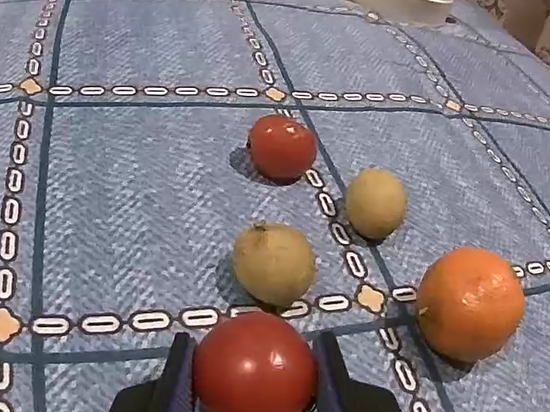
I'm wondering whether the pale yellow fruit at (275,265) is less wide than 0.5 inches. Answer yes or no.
No.
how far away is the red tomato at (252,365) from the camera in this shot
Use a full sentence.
In camera coordinates, the red tomato at (252,365) has a depth of 4.1 inches.
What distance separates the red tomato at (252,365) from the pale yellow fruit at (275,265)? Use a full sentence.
Measured point to point, the red tomato at (252,365) and the pale yellow fruit at (275,265) are 2.0 inches apart.
